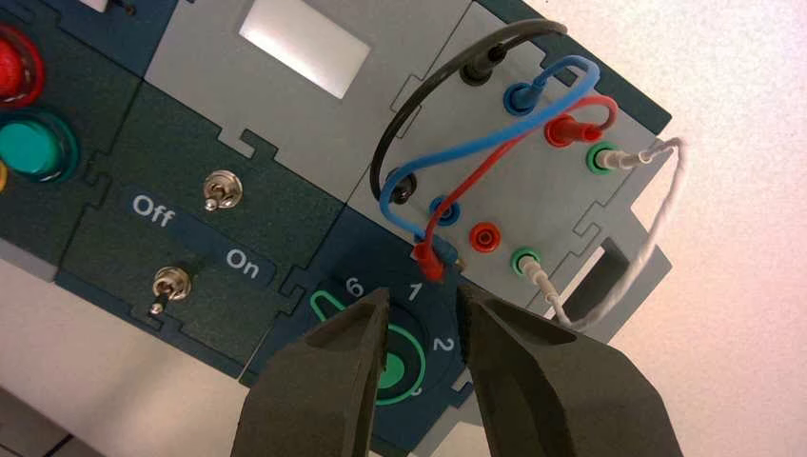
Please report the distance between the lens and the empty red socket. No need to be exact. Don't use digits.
Eighteen centimetres.

